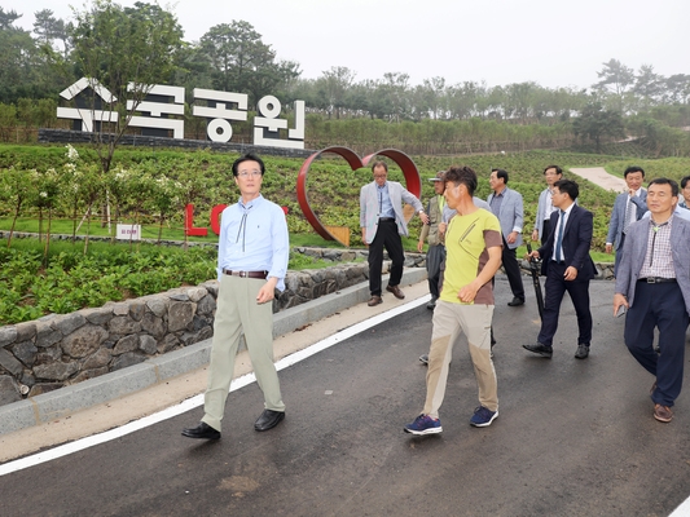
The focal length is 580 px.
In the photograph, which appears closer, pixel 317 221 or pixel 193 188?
pixel 317 221

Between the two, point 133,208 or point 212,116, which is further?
point 212,116

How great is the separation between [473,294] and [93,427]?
2854 mm

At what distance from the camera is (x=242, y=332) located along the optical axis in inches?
165

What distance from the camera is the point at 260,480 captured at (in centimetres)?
345

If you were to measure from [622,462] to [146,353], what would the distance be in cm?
390

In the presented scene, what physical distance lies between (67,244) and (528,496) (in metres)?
6.49

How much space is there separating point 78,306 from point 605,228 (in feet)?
51.5

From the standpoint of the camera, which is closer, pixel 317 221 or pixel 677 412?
pixel 677 412

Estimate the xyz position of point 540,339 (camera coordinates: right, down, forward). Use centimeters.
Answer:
(197, 82, 594)

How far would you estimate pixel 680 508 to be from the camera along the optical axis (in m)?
3.24

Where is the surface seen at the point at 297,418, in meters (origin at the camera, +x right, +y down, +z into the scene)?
(-0.36, 1.20, 4.35)

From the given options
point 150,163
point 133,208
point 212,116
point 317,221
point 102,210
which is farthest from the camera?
point 212,116

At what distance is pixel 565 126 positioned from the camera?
181ft

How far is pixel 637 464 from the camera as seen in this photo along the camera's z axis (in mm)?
3719

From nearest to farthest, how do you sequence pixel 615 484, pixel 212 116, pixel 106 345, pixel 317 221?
pixel 615 484
pixel 106 345
pixel 317 221
pixel 212 116

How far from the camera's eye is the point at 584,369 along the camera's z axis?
5.60 meters

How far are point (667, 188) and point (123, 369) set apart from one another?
182 inches

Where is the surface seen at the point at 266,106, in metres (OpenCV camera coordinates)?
(-4.15, -7.98, 30.41)

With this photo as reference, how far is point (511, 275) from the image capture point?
309 inches

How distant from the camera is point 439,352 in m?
4.07

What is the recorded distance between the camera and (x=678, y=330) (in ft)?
14.5

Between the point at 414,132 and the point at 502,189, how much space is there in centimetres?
3627
